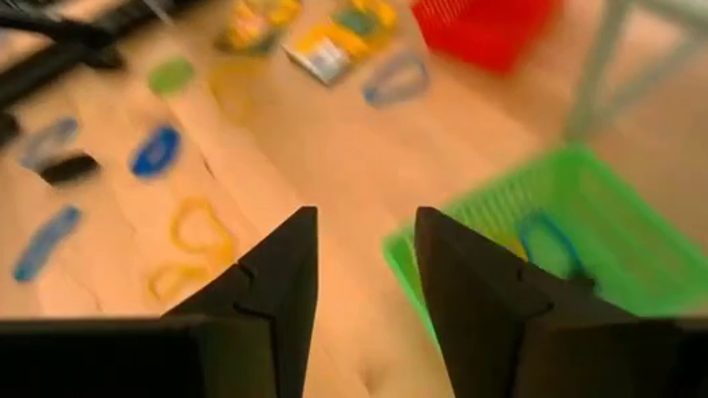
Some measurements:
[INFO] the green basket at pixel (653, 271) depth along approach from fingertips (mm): 133
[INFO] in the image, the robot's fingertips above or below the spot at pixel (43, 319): above
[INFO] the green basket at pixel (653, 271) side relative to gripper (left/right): right
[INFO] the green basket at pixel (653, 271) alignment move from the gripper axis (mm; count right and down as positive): [190, 109]
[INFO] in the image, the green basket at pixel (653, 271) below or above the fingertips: below
